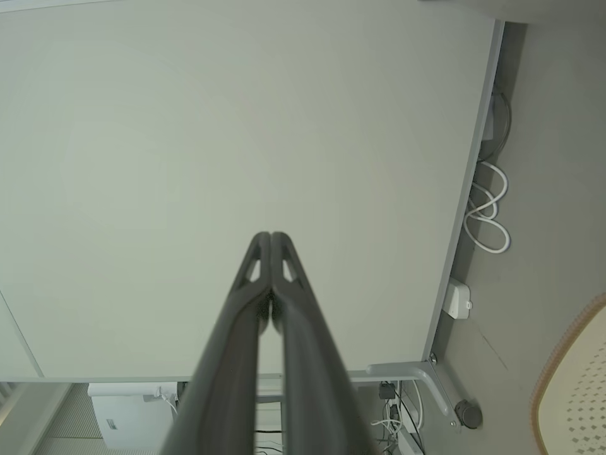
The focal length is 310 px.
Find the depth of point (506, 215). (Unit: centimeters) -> 70.4
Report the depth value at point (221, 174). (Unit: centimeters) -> 64.6
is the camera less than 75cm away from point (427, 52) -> yes
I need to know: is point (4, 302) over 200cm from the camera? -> no
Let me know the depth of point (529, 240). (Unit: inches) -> 25.4
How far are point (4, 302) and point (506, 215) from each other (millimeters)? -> 1258
